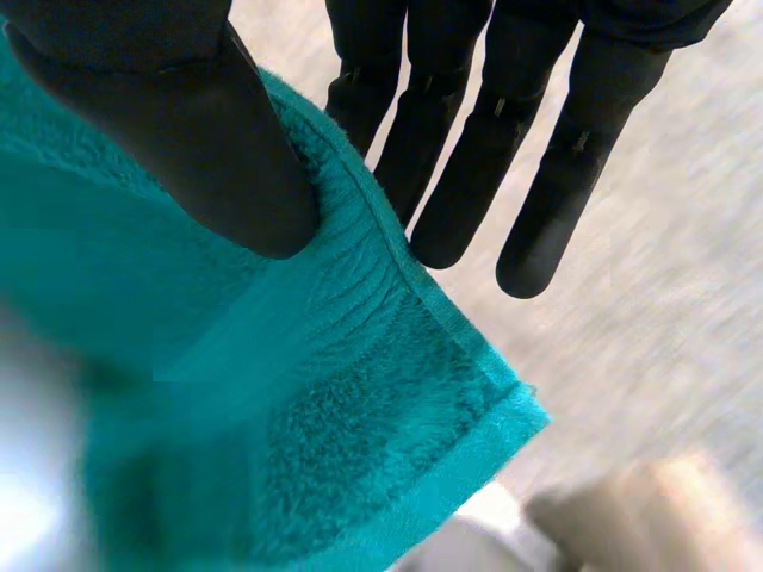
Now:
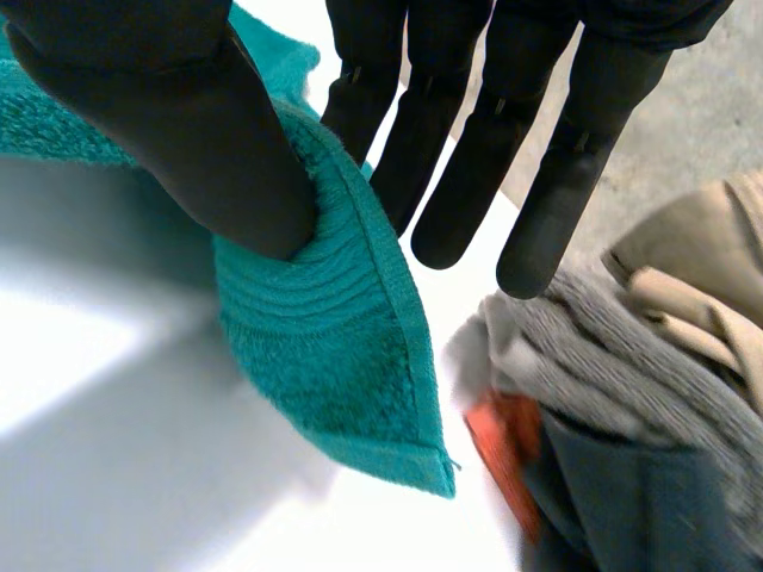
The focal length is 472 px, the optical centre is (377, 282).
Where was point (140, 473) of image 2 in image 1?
out of view
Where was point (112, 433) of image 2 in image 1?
out of view
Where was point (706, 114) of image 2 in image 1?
[585, 320]
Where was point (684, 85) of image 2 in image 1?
[562, 294]
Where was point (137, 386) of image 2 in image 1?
out of view
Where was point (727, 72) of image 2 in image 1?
[595, 284]
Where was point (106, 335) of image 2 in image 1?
out of view
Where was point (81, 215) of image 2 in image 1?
out of view
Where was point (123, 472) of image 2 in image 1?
out of view
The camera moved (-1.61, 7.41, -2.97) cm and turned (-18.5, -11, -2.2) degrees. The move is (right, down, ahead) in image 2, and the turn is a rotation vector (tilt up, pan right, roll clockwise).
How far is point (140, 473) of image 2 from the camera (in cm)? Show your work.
Match in image 1: out of view, so can't triangulate
Estimated depth ≈ 16.8 cm
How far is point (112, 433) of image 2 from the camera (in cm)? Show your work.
Match in image 1: out of view, so can't triangulate
Estimated depth ≈ 16.8 cm
